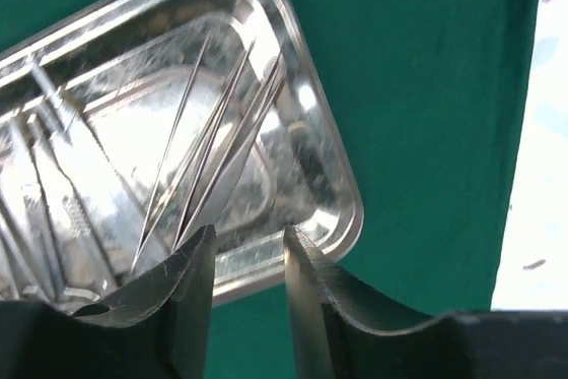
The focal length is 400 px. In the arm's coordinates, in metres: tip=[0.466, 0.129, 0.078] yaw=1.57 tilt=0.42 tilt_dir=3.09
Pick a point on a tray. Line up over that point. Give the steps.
Tray: at (121, 57)
Where the gripper would land: (247, 169)
Offset right in the image ≈ -0.055 m
Offset up in the image ≈ 0.057 m
Image right, in the arm's axes = (cos(yaw), sin(yaw)) = (cos(1.57), sin(1.57)) = (0.001, 1.000)
Image up, in the arm's axes = (-sin(yaw), cos(yaw)) = (-1.000, 0.001)
Move = offset right × image right + offset up × image up = -0.055 × (0.001, 1.000) + 0.057 × (-1.000, 0.001) = (-0.057, -0.055) m
New position = tip + move = (0.466, 0.129) + (-0.057, -0.055) = (0.409, 0.074) m
Length of the move = √((-0.057)² + (-0.055)²) = 0.079 m
Lined up before moving (within 0.02 m)? 0.079 ≥ 0.02, so no
